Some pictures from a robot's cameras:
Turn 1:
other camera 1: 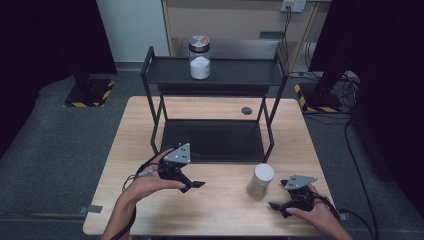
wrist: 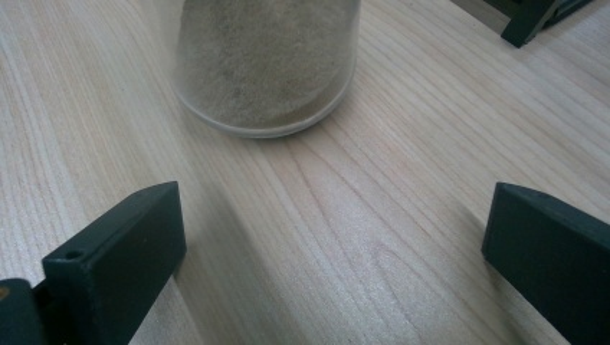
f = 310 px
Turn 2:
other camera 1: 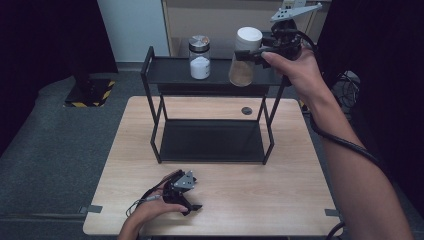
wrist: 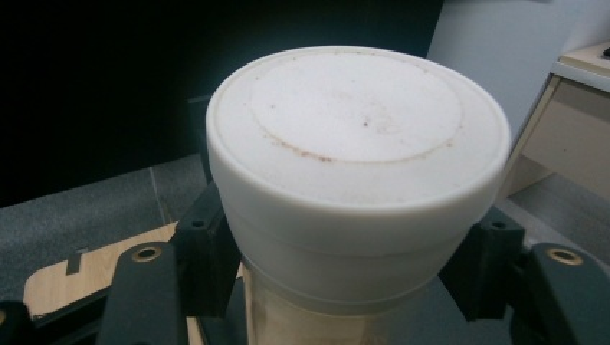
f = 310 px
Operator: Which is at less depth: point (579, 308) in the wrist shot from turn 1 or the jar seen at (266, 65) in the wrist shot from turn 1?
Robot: Point (579, 308) in the wrist shot from turn 1
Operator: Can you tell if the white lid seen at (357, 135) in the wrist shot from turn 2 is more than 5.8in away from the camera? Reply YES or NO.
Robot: NO
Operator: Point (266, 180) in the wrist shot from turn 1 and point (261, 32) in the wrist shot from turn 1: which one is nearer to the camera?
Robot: Point (261, 32) in the wrist shot from turn 1
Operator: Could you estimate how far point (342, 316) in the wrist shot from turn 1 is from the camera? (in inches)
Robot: Approximately 3.6in
